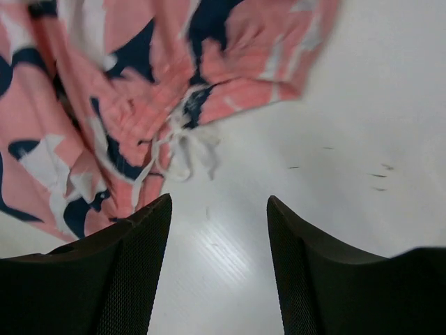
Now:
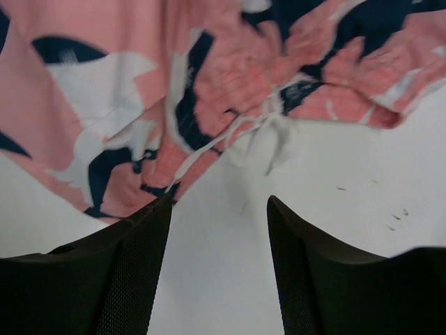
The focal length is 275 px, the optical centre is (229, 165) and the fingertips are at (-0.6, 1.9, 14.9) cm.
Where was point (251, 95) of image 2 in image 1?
[147, 125]
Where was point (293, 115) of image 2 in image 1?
[202, 122]
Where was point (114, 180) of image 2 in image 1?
[88, 220]
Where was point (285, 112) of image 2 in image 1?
[192, 123]
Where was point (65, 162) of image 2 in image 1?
[53, 218]
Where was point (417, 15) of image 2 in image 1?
out of view
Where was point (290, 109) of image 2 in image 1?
[198, 119]
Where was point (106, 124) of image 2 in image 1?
[60, 185]
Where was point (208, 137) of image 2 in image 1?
[138, 167]
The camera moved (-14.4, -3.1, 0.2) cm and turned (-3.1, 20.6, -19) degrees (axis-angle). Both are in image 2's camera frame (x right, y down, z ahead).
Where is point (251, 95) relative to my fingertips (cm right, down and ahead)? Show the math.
In image 1: (147, 125)
Lens distortion: small
With the camera's turn undone = (147, 125) rotated by (3.1, -20.6, 19) degrees = (46, 52)
Parallax in x = 46 - 251 = -205 px
Pixels from centre = 46 - 229 = -183 px
Depth = (focal length * move right - pixels from centre * move ahead) / parallax = (275 * (-14.4) - (-183) * 0.2) / (-205) = (-3960 - (-36.6)) / (-205) = -3923.4 / (-205) = 19.1 cm
Right of the camera = (x - centre x) * depth / focal length = (251 - 229) * 19.1 / 275 = 1.5 cm
Down from the camera = (y - centre y) * depth / focal length = (95 - 165) * 19.1 / 275 = -4.9 cm
From the fingertips = (right, down, depth) - fingertips = (1.5, -4.9, 19.1) - (-0.6, 1.9, 14.9) = (2.1, -6.8, 4.2) cm
Would the fingertips close on that exact spot? no
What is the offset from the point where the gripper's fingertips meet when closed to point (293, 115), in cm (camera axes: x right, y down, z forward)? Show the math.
In image 1: (202, 122)
Lens distortion: small
With the camera's turn undone = (202, 122) rotated by (3.1, -20.6, 19) degrees = (116, 77)
Parallax in x = 116 - 293 = -177 px
Pixels from centre = 116 - 229 = -113 px
Depth = (focal length * move right - pixels from centre * move ahead) / parallax = (275 * (-14.4) - (-113) * 0.2) / (-177) = (-3960 - (-22.6)) / (-177) = -3937.4 / (-177) = 22.2 cm
Right of the camera = (x - centre x) * depth / focal length = (293 - 229) * 22.2 / 275 = 5.2 cm
Down from the camera = (y - centre y) * depth / focal length = (115 - 165) * 22.2 / 275 = -4.0 cm
From the fingertips = (right, down, depth) - fingertips = (5.2, -4.0, 22.2) - (-0.6, 1.9, 14.9) = (5.8, -5.9, 7.3) cm
Would the fingertips close on that exact spot? no
